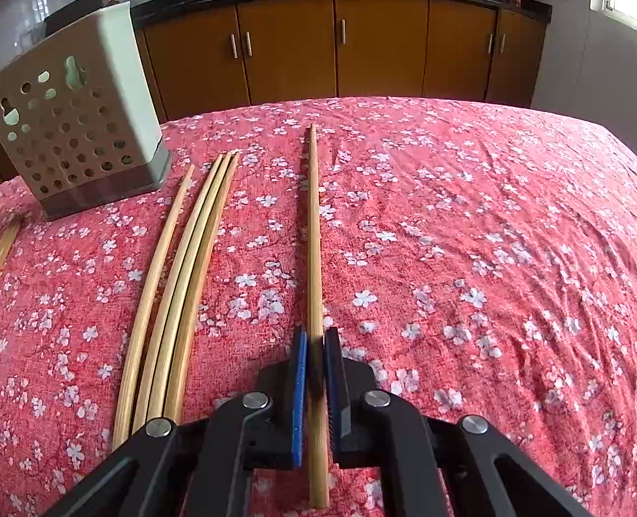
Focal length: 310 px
Need to know if the point at (435, 438) is further from the camera than the point at (244, 279).
no
depth from camera for the point at (300, 96)
(in cm)
122.5 centimetres
The point at (339, 378) — depth in cm?
8.2 centimetres
which is nearer, the point at (441, 357) or the point at (304, 81)
the point at (441, 357)
